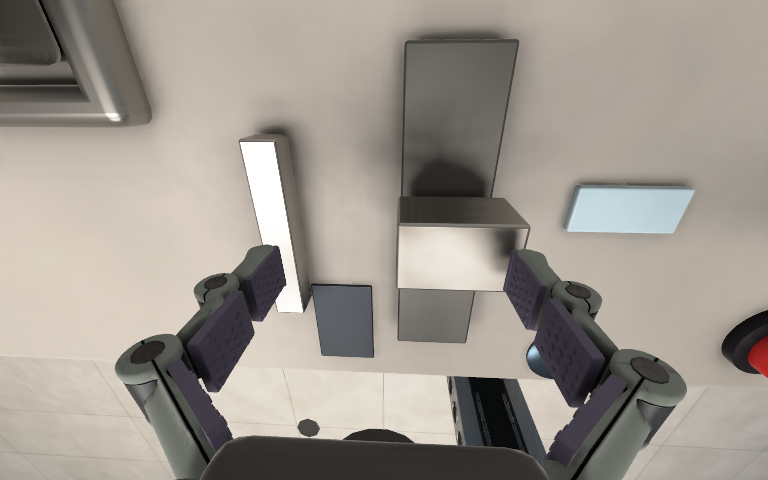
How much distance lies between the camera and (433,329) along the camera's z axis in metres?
0.246

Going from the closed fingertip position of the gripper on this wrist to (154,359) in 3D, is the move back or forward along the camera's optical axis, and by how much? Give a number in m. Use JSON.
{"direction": "back", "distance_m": 0.062}

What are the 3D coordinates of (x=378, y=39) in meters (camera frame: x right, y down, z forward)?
(-0.003, -0.118, 0.171)

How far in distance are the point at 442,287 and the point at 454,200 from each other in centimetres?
5.0

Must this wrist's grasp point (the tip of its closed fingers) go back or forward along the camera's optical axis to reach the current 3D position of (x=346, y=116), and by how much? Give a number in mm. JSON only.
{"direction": "forward", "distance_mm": 53}

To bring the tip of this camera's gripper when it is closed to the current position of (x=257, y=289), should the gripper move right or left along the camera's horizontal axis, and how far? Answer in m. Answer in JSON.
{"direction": "left", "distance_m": 0.055}

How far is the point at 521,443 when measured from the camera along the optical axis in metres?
0.736

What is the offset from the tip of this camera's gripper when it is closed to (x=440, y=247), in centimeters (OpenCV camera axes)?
(2.4, -0.9, 0.5)

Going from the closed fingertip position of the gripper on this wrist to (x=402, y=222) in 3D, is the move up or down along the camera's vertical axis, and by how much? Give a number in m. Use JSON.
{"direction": "up", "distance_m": 0.021}

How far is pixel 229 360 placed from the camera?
0.325ft

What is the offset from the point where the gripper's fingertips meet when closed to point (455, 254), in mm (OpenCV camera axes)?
(31, -5, 6)

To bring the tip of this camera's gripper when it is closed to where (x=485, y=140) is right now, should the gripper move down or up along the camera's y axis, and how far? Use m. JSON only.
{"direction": "up", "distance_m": 0.072}

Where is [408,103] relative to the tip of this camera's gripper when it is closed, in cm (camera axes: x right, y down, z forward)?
(1.0, -9.1, 2.7)

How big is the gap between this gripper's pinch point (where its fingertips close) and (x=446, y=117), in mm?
94

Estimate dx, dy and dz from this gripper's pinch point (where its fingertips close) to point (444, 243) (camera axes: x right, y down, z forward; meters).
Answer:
(0.025, -0.011, 0.004)

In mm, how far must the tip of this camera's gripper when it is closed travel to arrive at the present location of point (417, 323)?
121

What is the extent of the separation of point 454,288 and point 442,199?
0.051 meters

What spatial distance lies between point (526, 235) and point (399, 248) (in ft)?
0.200

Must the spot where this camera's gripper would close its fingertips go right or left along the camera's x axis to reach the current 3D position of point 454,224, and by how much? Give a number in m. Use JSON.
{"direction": "right", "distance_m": 0.029}

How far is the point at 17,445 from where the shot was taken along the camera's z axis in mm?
2333
